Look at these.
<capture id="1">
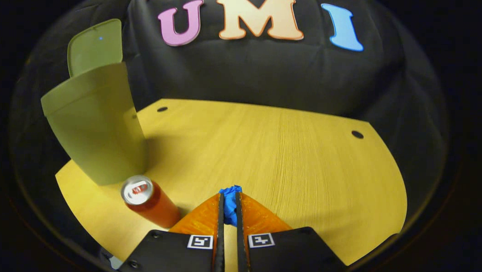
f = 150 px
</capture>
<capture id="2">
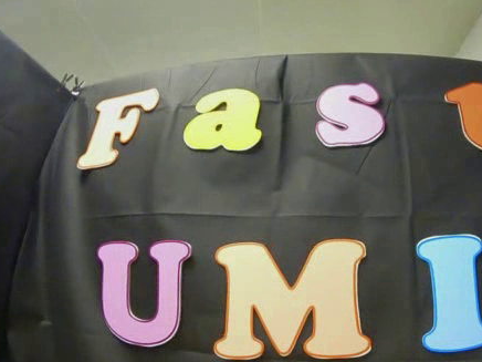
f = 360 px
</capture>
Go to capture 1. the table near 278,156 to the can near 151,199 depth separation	19.9 cm.
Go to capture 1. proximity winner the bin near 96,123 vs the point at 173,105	The bin near 96,123.
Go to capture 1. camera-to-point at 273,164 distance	30.7 cm.
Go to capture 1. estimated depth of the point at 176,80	65.3 cm.
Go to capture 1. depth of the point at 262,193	24.5 cm.
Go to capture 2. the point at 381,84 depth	100.3 cm.
